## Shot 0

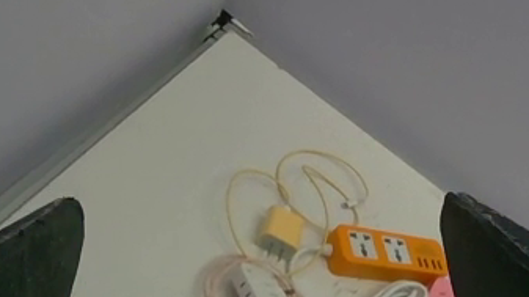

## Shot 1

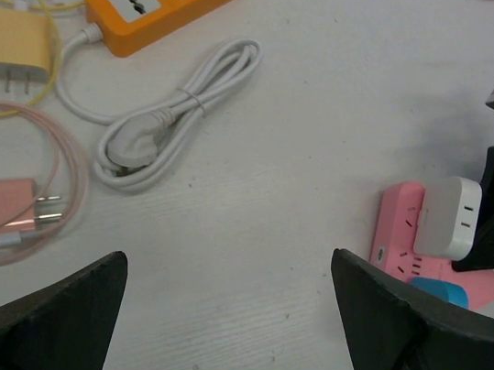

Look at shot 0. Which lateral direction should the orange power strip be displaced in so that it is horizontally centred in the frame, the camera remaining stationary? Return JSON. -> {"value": "left"}
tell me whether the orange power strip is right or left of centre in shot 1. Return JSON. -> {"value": "left"}
